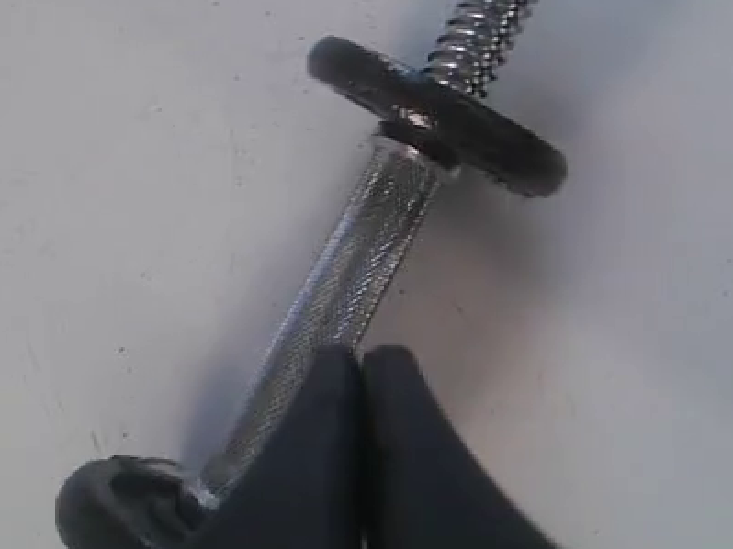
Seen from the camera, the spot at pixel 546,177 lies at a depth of 268 mm.
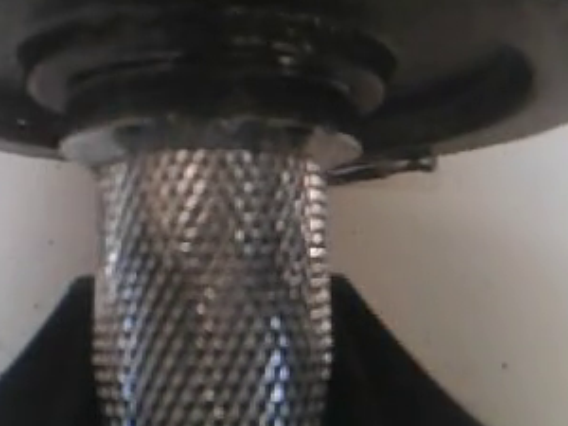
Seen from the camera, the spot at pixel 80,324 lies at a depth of 100 mm.
